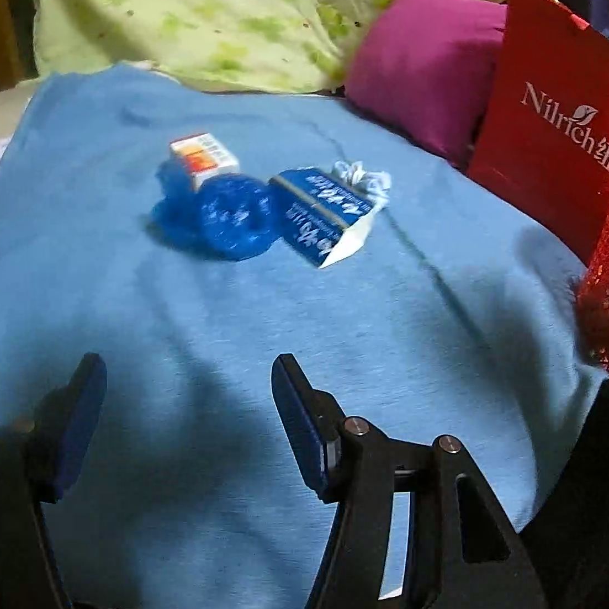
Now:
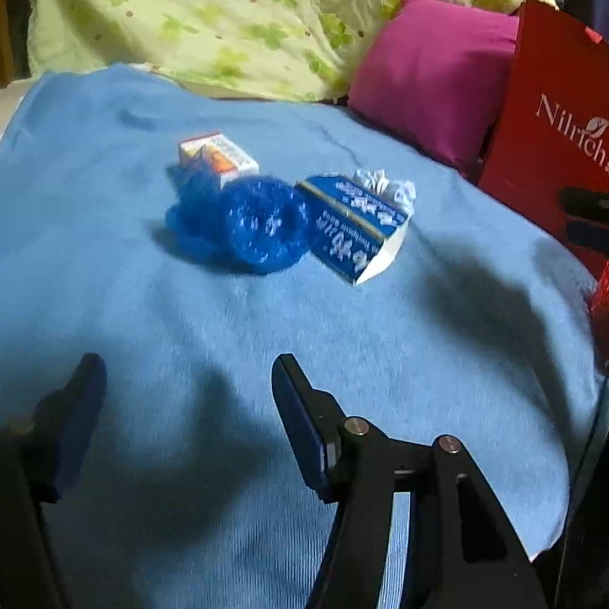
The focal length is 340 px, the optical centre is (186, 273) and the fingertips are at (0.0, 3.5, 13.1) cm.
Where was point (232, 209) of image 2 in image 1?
[205, 204]
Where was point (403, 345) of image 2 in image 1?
[360, 323]
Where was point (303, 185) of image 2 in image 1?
[276, 179]
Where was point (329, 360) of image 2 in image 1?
[288, 336]
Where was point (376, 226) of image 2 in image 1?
[339, 215]
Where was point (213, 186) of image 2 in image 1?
[189, 185]
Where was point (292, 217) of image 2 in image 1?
[255, 210]
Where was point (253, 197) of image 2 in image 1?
[223, 194]
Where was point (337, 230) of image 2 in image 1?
[305, 219]
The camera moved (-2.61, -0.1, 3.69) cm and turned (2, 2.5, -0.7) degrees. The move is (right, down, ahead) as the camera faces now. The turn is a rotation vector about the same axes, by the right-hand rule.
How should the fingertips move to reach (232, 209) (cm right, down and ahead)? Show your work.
Match in image 1: (205, 204)
Lens distortion: small
Without the rotation = (205, 204) rotated by (-2, -2.5, 0.7) degrees = (191, 217)
Parallax in x = 191 - 232 = -41 px
Pixels from centre = 191 - 186 = 5 px
Depth = (focal length * move right - pixels from centre * move ahead) / parallax = (340 * (-2.61) - 5 * 3.69) / (-41) = (-887.4 - 18.45) / (-41) = -905.85 / (-41) = 22.1 cm
Right of the camera = (x - centre x) * depth / focal length = (232 - 186) * 22.1 / 340 = 3.0 cm
Down from the camera = (y - centre y) * depth / focal length = (209 - 273) * 22.1 / 340 = -4.2 cm
From the fingertips = (right, down, depth) - fingertips = (3.0, -4.2, 22.1) - (0.0, 3.5, 13.1) = (3.0, -7.7, 9.0) cm
Between the fingers? no
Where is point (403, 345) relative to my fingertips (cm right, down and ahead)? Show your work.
Match in image 1: (360, 323)
Lens distortion: too large to triangulate
Depth ~ 18.1 cm
Right of the camera ~ 13.8 cm
Down from the camera ~ 4.6 cm
From the fingertips = (right, down, depth) - fingertips = (13.8, 4.6, 18.1) - (0.0, 3.5, 13.1) = (13.8, 1.1, 5.0) cm
Between the fingers? no
